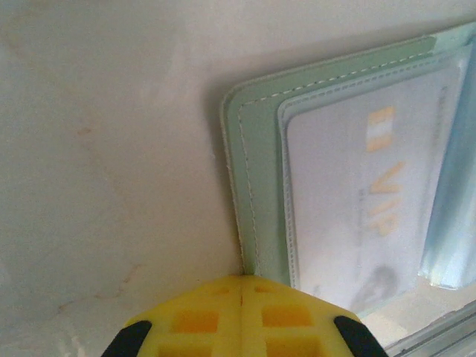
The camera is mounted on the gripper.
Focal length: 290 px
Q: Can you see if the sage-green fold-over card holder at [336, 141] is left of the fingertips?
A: no
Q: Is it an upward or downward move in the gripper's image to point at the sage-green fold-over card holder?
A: up
